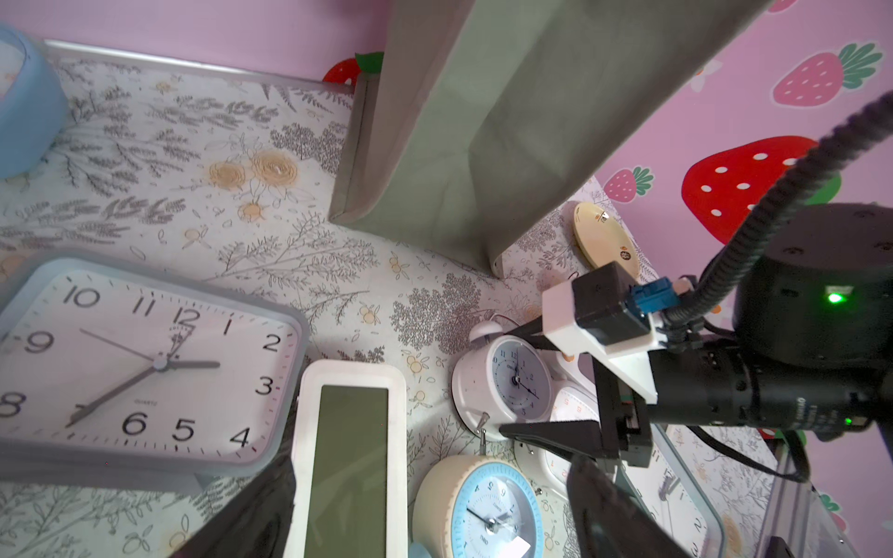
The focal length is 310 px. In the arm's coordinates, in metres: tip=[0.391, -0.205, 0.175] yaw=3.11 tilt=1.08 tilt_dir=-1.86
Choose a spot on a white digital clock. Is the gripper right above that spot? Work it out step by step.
White digital clock: pixel (347, 459)
Where the gripper would land: (352, 479)
Gap right in the image ≈ -0.004 m
Gap up in the image ≈ 0.010 m
Image right, in the arm's axes = (cos(yaw), sin(yaw)) = (cos(3.11), sin(3.11)) = (-1.000, 0.032)
Image up, in the arm's axes = (-sin(yaw), cos(yaw)) = (-0.032, -1.000)
Move = gap right × image right + gap up × image up = -0.004 × (-1.000, 0.032) + 0.010 × (-0.032, -1.000) = (0.004, -0.010) m
Goal = tip + move = (0.391, -0.205) + (0.004, -0.010) = (0.395, -0.215) m
Length of the move = √(0.004² + (-0.010)²) = 0.011 m
Lined up (within 0.02 m)? 0.011 < 0.02, so yes
